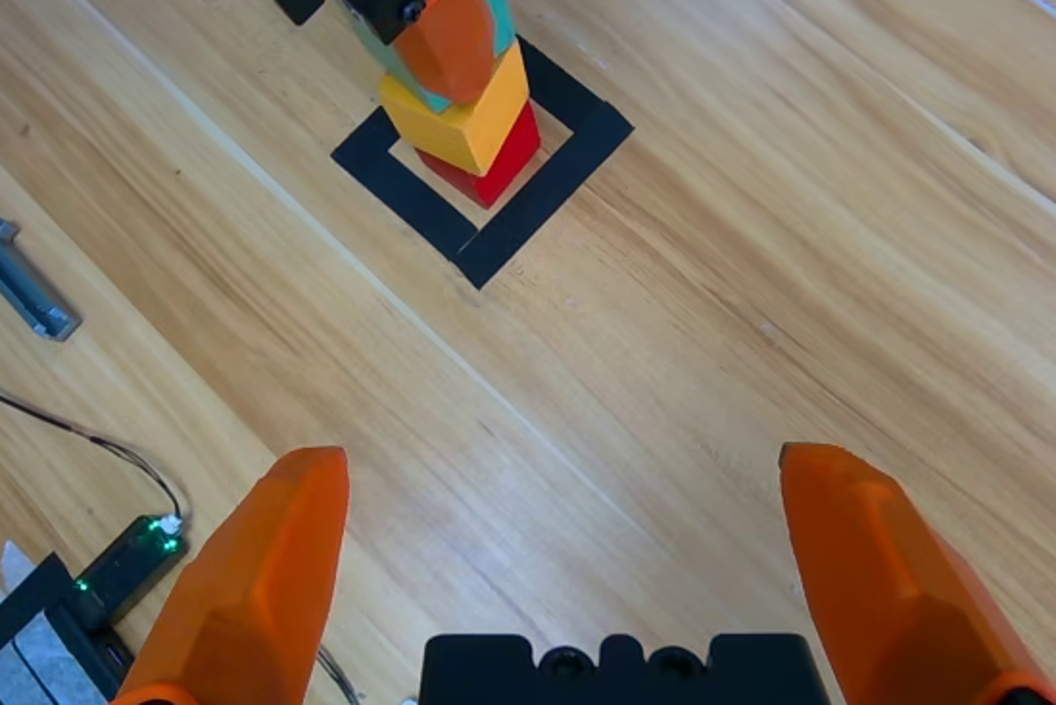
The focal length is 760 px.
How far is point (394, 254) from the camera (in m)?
0.35
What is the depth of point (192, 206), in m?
0.37
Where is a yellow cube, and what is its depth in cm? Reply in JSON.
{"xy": [465, 135], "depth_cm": 27.4}
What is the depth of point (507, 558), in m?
0.33
